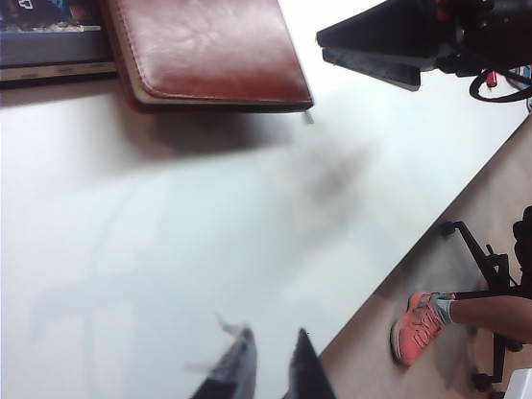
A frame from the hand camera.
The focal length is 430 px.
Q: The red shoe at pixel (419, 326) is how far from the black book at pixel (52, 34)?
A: 140.9 centimetres
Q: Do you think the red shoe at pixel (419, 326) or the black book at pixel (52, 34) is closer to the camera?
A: The black book
